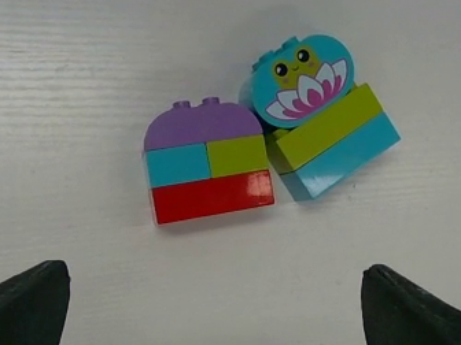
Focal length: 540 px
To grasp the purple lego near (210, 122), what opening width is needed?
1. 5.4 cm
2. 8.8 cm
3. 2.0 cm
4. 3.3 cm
3
